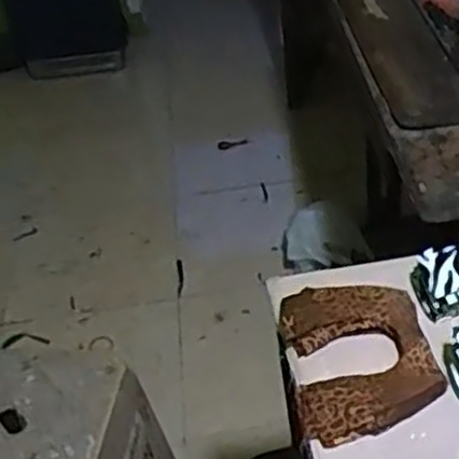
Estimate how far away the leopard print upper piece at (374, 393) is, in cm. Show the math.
Opposite edges: (291, 383), (446, 383)
Real span ≈ 14.7 cm
Span in the image = 446 − 291 = 155 px
Focal length ≈ 800 px
Depth = focal length × real span / span in the image = 800 × 14.7 / 155 = 75.9 cm
